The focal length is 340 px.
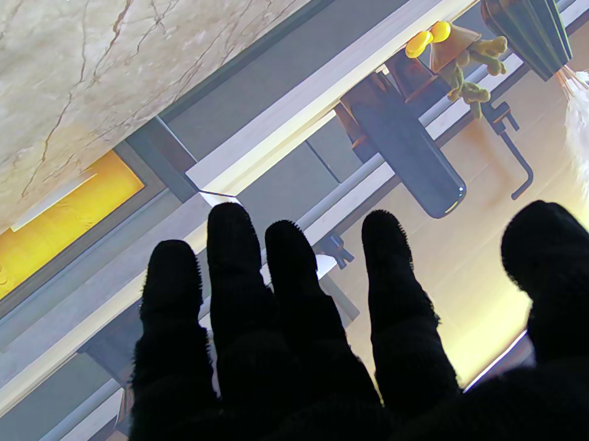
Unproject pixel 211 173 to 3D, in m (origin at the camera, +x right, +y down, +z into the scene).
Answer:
(-0.113, -0.066, 0.486)

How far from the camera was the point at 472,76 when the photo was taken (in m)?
0.505

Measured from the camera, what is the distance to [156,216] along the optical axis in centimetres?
48.2

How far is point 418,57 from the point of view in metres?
0.501

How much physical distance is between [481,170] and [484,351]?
288mm

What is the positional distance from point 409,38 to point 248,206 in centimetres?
35.8

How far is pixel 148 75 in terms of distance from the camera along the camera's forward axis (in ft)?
1.195

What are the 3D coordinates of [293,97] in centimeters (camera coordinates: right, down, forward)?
(0.0, -18.1, 49.2)

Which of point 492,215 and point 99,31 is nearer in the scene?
point 99,31

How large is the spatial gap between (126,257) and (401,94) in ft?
1.507

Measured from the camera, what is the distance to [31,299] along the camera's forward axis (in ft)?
1.548

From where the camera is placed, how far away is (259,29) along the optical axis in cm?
45.5

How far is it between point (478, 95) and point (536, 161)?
0.146m

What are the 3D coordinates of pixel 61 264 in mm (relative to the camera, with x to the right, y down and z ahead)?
(-305, 58, 475)

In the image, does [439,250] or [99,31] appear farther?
[439,250]

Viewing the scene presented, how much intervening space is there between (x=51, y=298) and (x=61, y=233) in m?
0.086

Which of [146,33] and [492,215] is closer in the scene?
[146,33]

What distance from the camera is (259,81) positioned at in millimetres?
491

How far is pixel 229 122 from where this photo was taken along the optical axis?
0.489m

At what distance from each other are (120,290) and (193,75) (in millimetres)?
300

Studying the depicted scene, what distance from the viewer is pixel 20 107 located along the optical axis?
27.4cm
